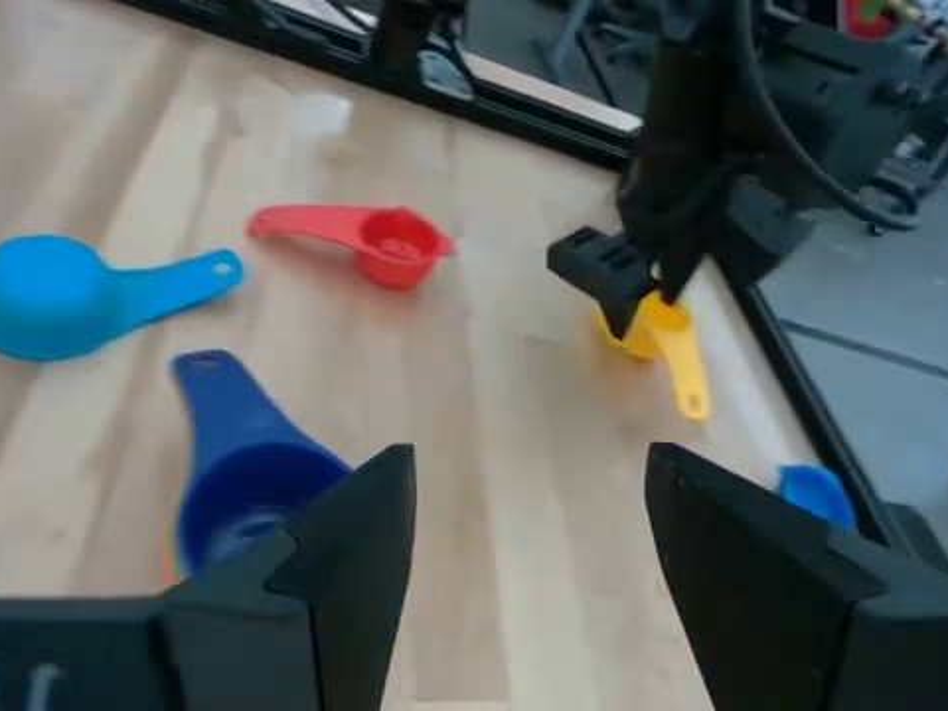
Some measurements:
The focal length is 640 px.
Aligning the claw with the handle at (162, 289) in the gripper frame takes 7.0 inches left and 1.2 inches down.
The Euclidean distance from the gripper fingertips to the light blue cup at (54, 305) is 11.1 inches.
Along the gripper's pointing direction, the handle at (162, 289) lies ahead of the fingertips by 9.8 inches.
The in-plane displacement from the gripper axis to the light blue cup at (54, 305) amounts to 8.0 inches left and 1.0 inches down.
